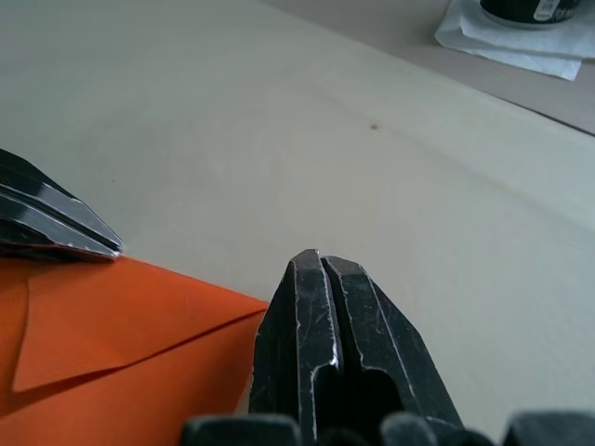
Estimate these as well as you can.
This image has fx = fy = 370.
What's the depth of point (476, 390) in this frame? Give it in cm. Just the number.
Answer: 10.2
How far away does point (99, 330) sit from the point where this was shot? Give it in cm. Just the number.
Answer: 11.0
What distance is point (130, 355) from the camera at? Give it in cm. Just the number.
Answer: 10.4
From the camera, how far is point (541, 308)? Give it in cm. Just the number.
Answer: 11.6
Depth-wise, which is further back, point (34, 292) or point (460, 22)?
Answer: point (460, 22)
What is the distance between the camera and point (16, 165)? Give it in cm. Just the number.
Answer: 11.8
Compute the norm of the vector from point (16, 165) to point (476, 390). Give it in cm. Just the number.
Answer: 15.7
